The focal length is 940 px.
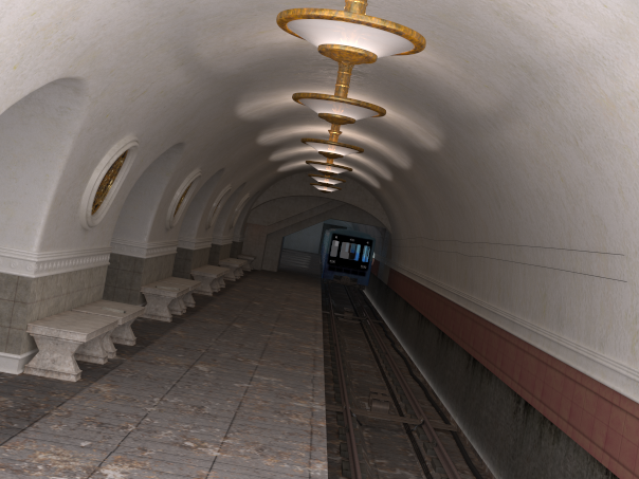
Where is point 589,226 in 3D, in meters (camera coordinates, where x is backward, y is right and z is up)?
(-9.03, 2.62, 0.12)

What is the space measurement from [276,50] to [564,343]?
4583 millimetres

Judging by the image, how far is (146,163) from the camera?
41.9 feet

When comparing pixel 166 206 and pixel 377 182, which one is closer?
pixel 166 206

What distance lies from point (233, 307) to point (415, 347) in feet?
20.3

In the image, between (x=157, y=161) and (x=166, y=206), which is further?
(x=166, y=206)

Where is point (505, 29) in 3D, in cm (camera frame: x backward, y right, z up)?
(-745, 148, 168)

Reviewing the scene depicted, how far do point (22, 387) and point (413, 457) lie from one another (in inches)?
265

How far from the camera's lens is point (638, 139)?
6875mm

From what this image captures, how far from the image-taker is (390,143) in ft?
59.6

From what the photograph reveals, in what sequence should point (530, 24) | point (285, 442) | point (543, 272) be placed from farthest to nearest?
point (543, 272)
point (285, 442)
point (530, 24)

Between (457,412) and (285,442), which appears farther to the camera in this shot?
(457,412)

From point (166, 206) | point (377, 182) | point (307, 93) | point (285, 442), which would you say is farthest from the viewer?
point (377, 182)

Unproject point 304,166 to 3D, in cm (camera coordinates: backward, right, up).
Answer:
(-3089, -50, 241)

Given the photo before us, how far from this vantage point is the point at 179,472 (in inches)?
274

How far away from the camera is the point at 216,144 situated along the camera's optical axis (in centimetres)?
1637

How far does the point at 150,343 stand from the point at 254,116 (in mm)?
4649

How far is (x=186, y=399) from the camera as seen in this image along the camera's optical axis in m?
9.60

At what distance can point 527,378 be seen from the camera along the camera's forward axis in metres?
11.6

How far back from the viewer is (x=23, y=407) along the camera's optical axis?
319 inches

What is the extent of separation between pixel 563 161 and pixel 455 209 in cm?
820

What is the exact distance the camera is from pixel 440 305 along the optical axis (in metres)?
20.1

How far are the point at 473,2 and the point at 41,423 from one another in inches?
190
